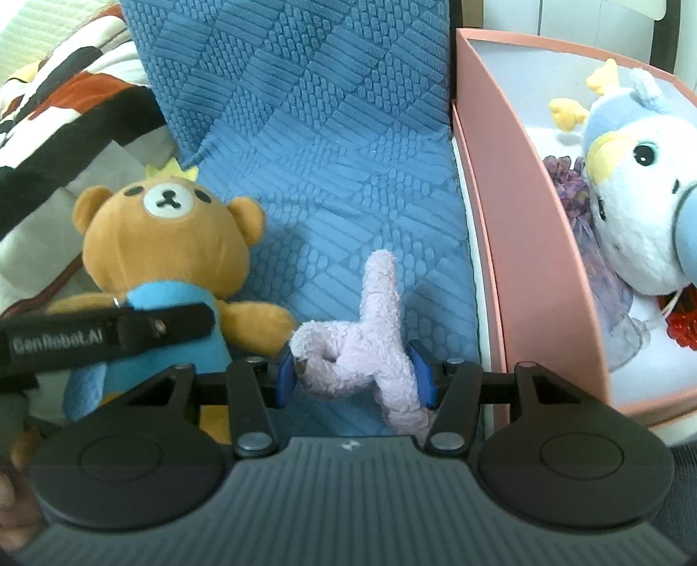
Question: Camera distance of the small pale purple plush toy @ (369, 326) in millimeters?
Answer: 136 mm

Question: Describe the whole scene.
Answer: A gripper with blue-lined jaws is around a pale, fuzzy plush object above a blue quilted surface. A brown toy bear in a light blue outfit sits on the left, next to striped fabric. On the right, a pink-sided box with a white interior holds a white and blue plush toy and a few other items.

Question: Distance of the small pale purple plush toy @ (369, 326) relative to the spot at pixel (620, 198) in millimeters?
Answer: 167 mm

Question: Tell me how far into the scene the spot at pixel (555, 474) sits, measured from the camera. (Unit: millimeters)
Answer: 43 mm

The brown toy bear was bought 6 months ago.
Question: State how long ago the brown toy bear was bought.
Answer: 6 months ago

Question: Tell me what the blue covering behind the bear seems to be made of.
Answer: Quilted fabric

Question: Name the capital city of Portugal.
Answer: Lisbon

